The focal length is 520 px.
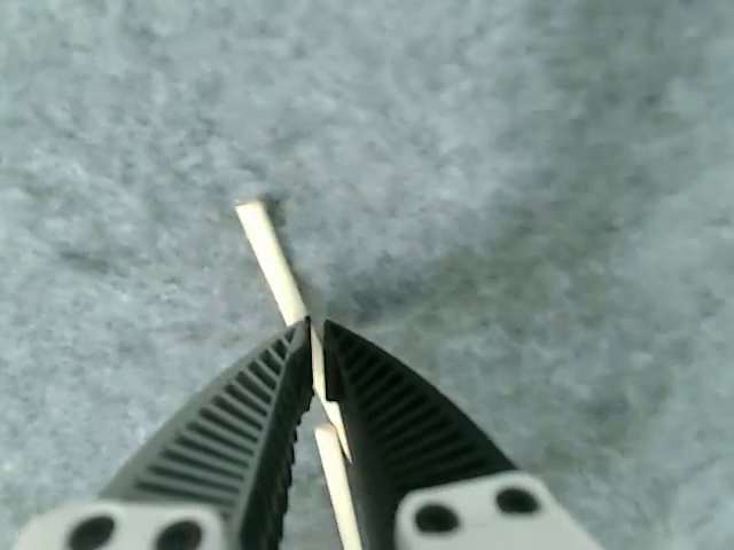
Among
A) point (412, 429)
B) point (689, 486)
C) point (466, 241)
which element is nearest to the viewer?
point (412, 429)

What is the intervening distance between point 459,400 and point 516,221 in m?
0.051

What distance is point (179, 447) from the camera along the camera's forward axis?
87 mm

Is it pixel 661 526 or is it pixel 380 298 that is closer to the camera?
pixel 380 298

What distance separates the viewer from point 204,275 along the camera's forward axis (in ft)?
0.384

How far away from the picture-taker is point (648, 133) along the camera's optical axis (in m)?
0.112

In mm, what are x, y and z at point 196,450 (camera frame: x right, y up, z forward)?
(-28, -29, 87)

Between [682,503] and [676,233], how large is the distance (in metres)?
0.095

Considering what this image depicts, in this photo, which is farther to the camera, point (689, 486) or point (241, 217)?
point (689, 486)

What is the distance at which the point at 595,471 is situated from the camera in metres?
0.155

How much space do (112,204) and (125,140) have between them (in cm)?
1.4

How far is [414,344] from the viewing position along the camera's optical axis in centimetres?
13.0

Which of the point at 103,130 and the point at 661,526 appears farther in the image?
the point at 661,526

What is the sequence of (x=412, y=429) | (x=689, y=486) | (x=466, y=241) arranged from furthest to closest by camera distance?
(x=689, y=486), (x=466, y=241), (x=412, y=429)

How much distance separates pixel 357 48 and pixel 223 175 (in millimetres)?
37

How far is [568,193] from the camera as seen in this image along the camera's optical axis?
0.383ft

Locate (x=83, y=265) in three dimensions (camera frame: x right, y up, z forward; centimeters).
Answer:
(-6.2, 0.3, 11.3)

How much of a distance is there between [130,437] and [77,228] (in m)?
0.058

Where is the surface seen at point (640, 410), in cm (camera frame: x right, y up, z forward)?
(7.7, -3.8, 14.7)

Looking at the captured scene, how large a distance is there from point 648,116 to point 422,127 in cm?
4.9

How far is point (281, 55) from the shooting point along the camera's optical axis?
0.099m

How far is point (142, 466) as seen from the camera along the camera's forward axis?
83mm

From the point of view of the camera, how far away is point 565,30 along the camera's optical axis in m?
0.102
